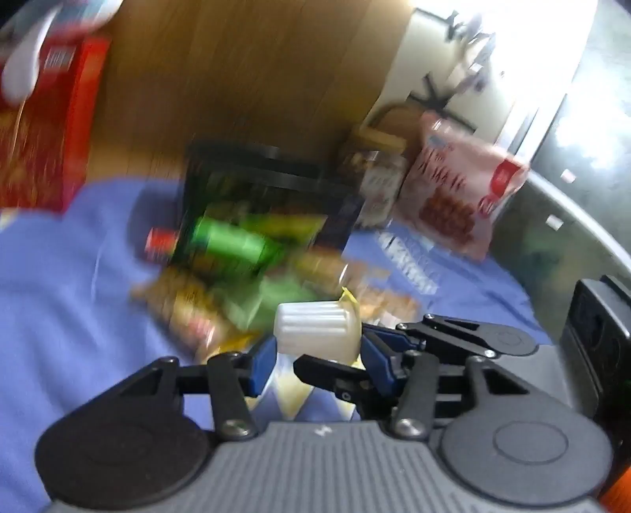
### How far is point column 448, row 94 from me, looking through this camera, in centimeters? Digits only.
50.2

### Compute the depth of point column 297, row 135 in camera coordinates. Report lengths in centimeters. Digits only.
46.6

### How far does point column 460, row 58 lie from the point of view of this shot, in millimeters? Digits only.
445

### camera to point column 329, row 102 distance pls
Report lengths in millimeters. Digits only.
438

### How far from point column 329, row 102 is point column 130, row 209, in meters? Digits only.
0.356

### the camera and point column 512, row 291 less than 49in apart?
Yes

